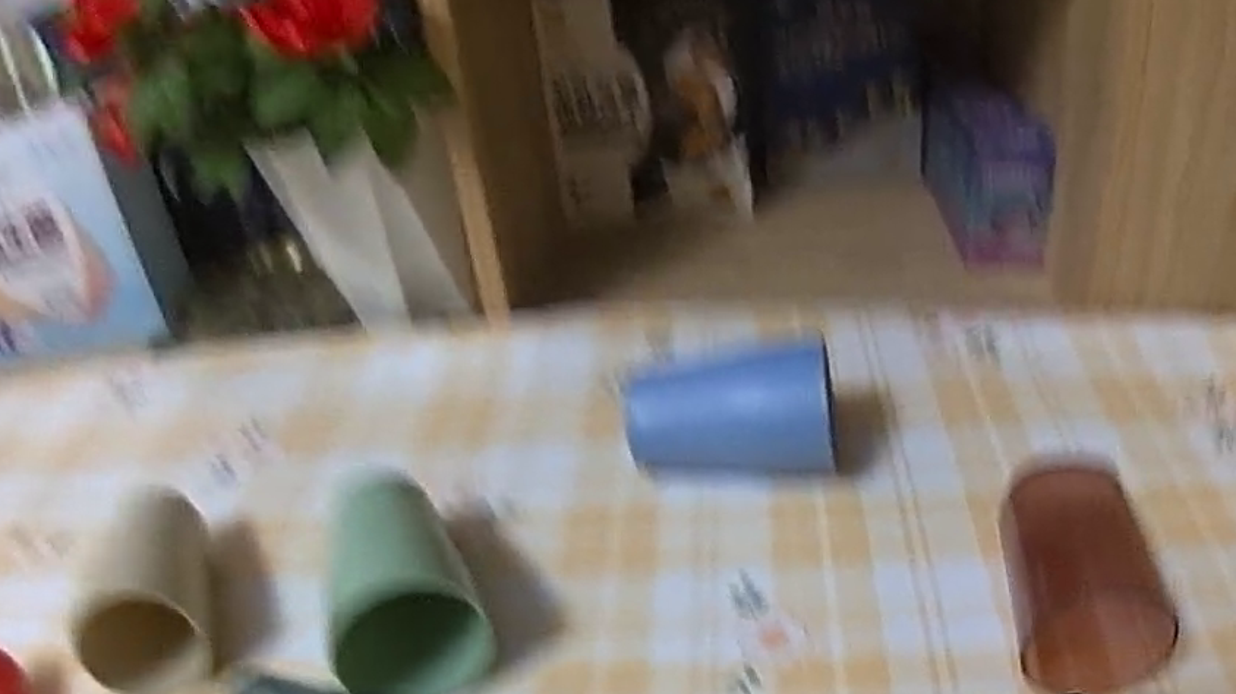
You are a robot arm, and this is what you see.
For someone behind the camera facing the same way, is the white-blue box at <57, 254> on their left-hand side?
yes
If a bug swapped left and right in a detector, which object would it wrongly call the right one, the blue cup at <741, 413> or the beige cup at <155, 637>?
the beige cup
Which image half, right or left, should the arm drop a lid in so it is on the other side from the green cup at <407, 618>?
right
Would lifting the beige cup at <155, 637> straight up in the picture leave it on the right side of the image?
no
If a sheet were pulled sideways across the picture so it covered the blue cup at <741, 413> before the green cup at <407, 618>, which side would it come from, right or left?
right
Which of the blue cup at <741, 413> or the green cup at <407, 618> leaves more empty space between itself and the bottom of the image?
the blue cup
